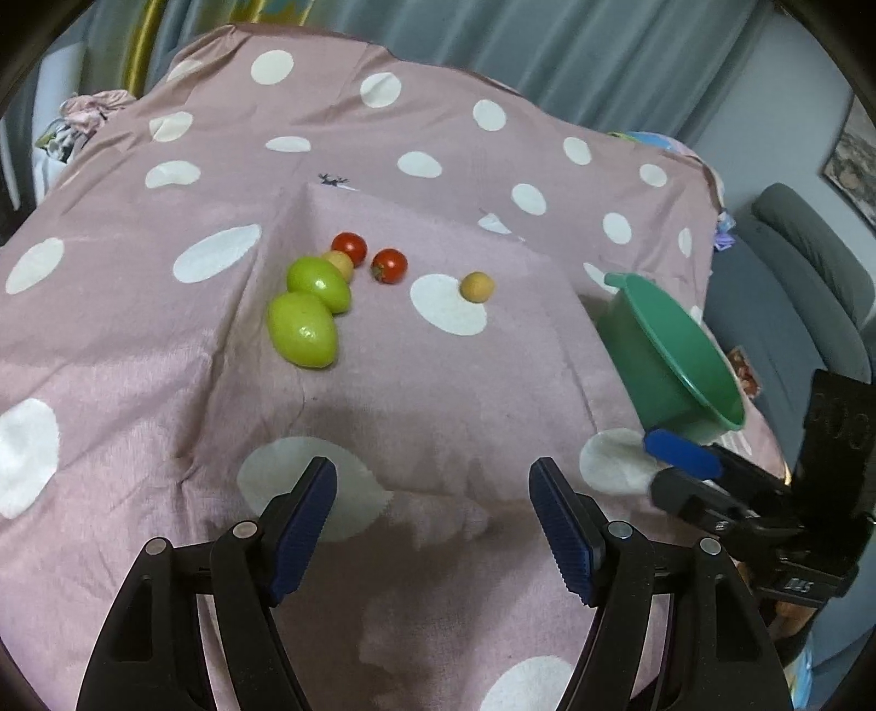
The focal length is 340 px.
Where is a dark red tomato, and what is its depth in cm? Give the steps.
Position in the image: (390, 265)
Edge pixels: (372, 260), (406, 271)
Size in the image = √((406 − 372)² + (271 − 260)²) = 36 px
True size ≈ 2.7 cm
Distance = focal length × true size / size in the image = 340 × 2.7 / 36 = 25.5 cm
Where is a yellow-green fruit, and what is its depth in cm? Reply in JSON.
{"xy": [302, 329], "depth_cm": 16.4}
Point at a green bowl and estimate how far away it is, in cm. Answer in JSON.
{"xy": [679, 383], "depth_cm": 21.4}
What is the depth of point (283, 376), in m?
0.171
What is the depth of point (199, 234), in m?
0.199
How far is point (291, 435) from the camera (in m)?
0.154
